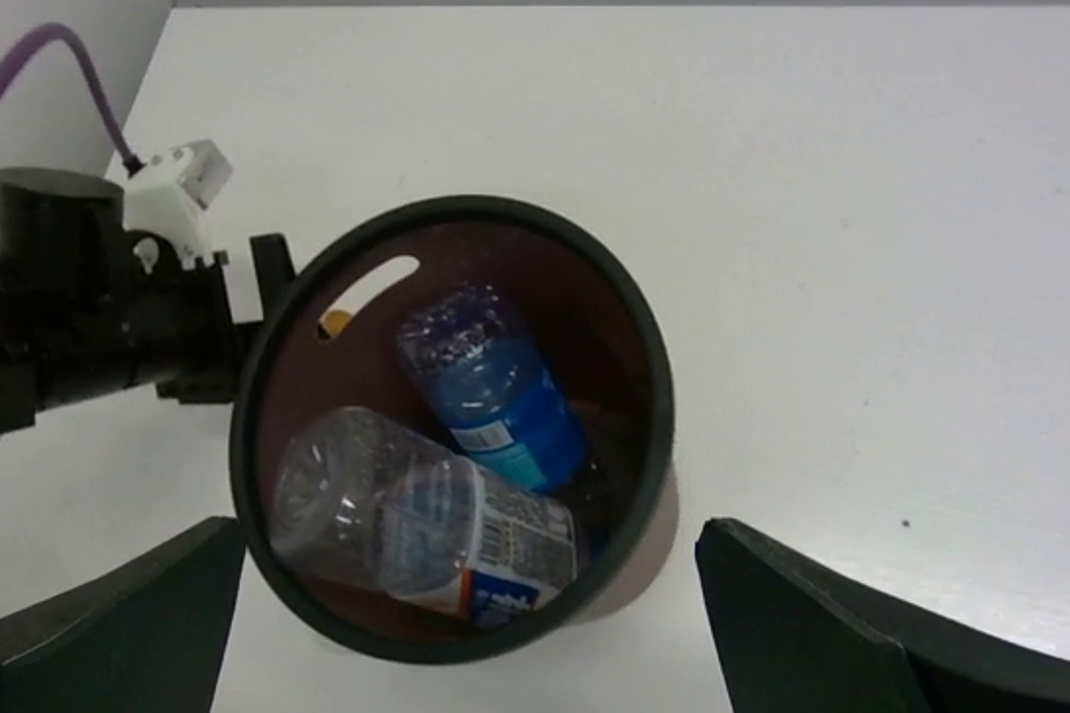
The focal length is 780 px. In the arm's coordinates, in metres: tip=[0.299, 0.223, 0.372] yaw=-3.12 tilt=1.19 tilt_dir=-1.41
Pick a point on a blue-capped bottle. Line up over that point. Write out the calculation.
Blue-capped bottle: at (474, 360)
Spot straight below the gripper: (599, 598)
Gap right in the picture ~ -0.063 m
Gap up in the picture ~ 0.119 m
Picture right, in the arm's axes = (cos(yaw), sin(yaw)) = (cos(-3.12), sin(-3.12)) = (-1.000, -0.022)
Picture up, in the arm's axes = (-sin(yaw), cos(yaw)) = (0.022, -1.000)
Move = gap right * picture right + gap up * picture up = -0.063 * (-1.000, -0.022) + 0.119 * (0.022, -1.000) = (0.066, -0.118) m
Goal = tip + move = (0.299, 0.223) + (0.066, -0.118) = (0.365, 0.105) m
Length of the move = sqrt(0.066**2 + (-0.118)**2) = 0.135 m
Lined up already (within 0.02 m)? 0.135 >= 0.02, so no
